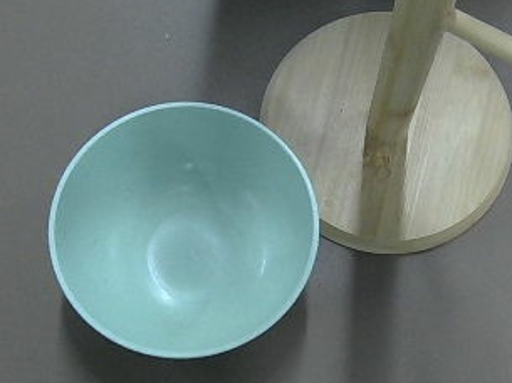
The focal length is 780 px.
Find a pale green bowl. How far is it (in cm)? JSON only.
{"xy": [183, 220], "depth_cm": 43.7}
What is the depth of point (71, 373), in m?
0.426
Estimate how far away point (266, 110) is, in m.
0.458
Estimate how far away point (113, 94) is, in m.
0.465
